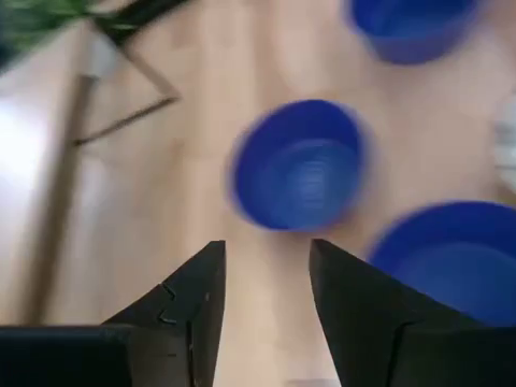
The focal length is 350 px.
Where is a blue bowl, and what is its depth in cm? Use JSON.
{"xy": [297, 175], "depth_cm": 33.1}
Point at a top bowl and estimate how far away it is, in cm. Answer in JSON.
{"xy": [402, 41], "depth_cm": 27.8}
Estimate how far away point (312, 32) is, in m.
0.402
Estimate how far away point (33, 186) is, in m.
0.278
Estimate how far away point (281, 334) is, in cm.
27.9
